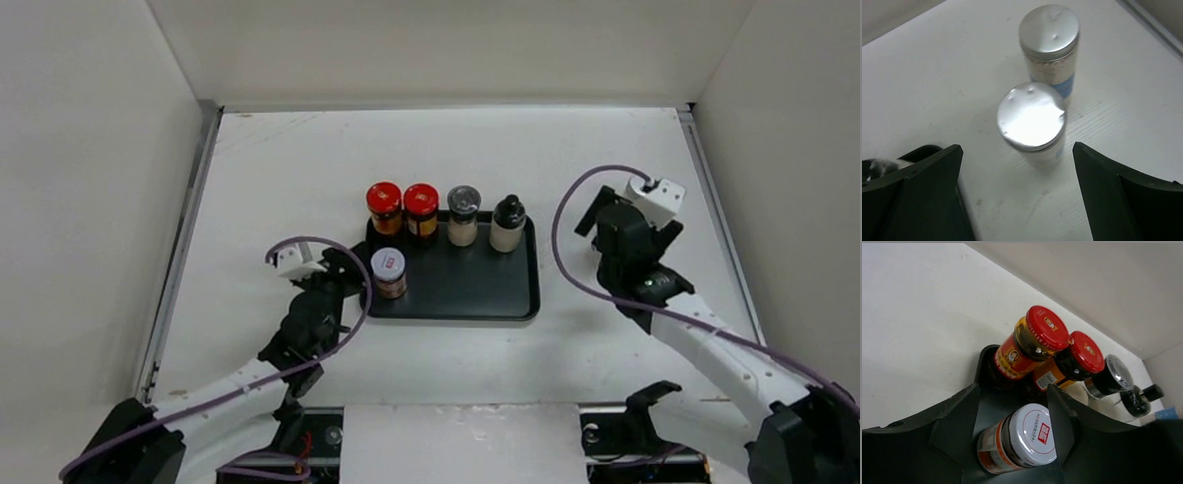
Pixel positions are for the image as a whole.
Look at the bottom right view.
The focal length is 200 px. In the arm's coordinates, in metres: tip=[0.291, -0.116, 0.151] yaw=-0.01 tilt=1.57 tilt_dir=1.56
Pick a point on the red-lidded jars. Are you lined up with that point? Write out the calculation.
Red-lidded jars: pixel (1035, 341)
Spot straight below the gripper: (949, 438)
Gap right in the image ≈ 0.038 m
Gap up in the image ≈ 0.084 m
Image right, in the arm's axes = (cos(yaw), sin(yaw)) = (cos(-0.01), sin(-0.01)) = (1.000, -0.010)
Image up, in the arm's axes = (-sin(yaw), cos(yaw)) = (0.010, 1.000)
Move = gap right × image right + gap up × image up = 0.038 × (1.000, -0.010) + 0.084 × (0.010, 1.000) = (0.039, 0.084) m
Goal = tip + move = (0.291, -0.116) + (0.039, 0.084) = (0.330, -0.032) m
Length of the move = √(0.039² + 0.084²) = 0.093 m
Lined up (within 0.02 m)? 0.093 ≥ 0.02, so no
